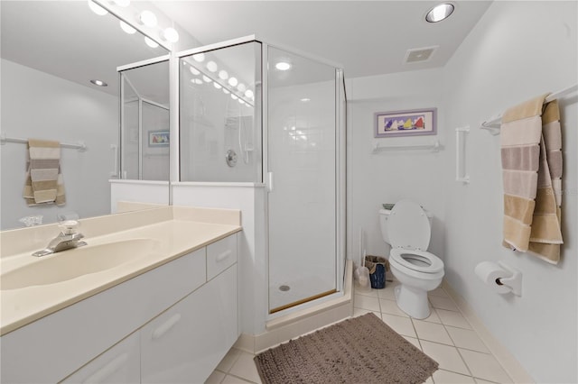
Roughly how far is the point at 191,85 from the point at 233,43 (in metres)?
0.46

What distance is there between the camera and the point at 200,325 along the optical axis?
41.0 inches

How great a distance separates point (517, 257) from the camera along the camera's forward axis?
128cm

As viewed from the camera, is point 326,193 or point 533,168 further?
point 326,193

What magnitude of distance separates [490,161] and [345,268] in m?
1.52

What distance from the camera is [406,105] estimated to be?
95.2 inches

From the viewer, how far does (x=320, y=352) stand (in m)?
1.43

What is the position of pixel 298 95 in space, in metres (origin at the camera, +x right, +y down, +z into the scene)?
(0.08, -0.87, 2.02)

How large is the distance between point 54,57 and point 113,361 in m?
1.26

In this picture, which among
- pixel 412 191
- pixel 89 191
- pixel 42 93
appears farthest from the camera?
pixel 412 191

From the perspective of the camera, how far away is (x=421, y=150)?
93.7 inches

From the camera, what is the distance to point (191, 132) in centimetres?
170

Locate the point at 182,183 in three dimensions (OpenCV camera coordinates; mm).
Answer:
(-723, -58, 1541)

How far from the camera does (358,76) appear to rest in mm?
2480

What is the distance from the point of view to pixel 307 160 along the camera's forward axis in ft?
6.95

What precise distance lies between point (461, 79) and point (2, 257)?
3011 millimetres

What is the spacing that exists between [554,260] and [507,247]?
0.25 meters

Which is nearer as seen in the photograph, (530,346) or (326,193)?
(530,346)

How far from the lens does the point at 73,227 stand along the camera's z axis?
991 millimetres

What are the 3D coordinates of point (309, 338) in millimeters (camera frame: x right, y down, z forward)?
(139, 1001, 1543)

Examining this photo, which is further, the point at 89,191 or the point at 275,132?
the point at 275,132

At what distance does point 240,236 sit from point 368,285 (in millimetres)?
1585

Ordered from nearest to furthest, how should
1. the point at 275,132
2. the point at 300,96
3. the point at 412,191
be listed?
the point at 275,132 → the point at 300,96 → the point at 412,191
